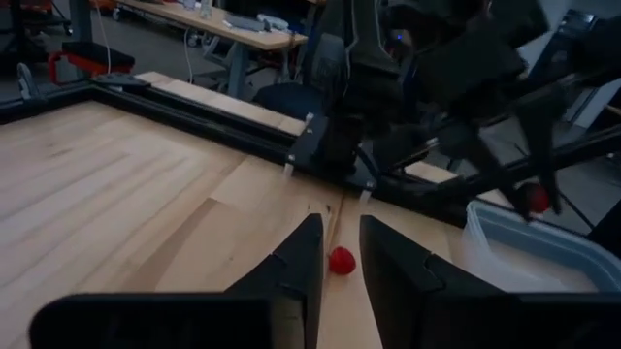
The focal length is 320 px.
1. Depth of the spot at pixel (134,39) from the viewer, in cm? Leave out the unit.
324.3
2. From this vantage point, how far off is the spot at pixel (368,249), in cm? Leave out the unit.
9.1
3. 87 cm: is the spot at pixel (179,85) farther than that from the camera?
No.
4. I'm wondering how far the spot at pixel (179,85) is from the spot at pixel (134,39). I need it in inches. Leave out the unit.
132.1
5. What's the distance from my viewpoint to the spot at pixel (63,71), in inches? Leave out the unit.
84.8
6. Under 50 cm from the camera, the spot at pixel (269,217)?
Yes.
